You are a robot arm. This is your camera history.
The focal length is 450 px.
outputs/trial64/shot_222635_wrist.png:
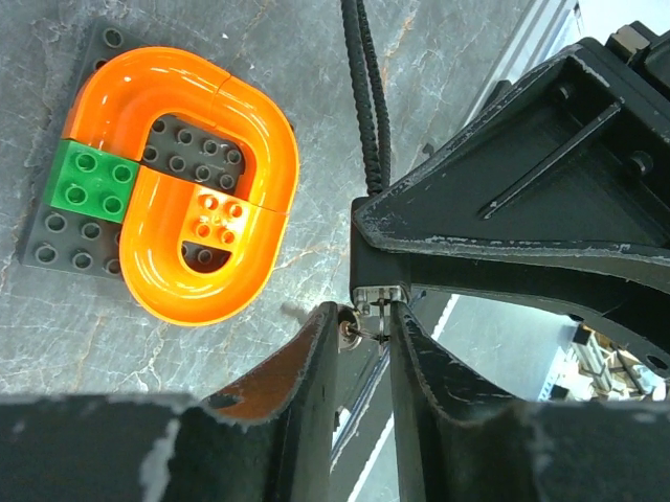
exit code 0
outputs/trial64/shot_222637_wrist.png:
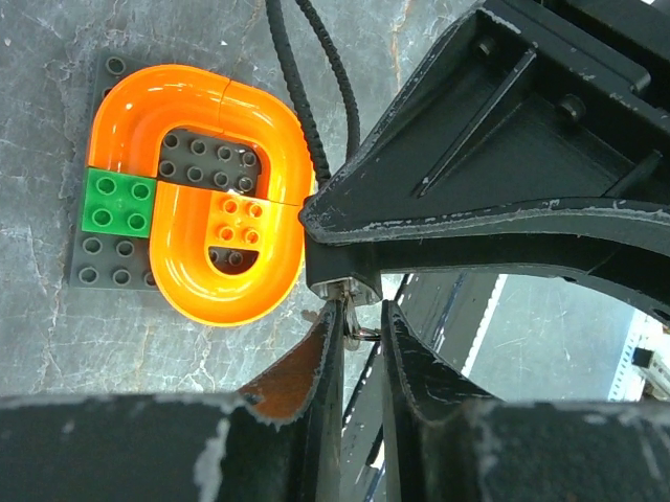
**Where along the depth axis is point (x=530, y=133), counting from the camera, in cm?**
12.0 centimetres.

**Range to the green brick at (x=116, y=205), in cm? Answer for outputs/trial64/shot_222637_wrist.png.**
23.6 centimetres.

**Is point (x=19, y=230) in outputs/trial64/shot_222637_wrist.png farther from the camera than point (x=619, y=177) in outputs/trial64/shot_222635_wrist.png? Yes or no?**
Yes.

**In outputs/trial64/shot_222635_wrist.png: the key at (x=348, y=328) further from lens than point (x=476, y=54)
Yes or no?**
No.

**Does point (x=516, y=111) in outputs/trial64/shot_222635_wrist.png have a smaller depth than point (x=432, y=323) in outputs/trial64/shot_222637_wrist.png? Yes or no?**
Yes.

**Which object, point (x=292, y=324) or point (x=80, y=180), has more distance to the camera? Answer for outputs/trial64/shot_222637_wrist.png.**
Point (x=292, y=324).

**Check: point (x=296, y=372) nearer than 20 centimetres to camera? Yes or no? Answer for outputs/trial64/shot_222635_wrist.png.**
Yes.

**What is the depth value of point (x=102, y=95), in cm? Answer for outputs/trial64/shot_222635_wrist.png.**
22.1 centimetres.

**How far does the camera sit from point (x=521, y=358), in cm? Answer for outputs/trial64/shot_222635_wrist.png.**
63.5 centimetres.

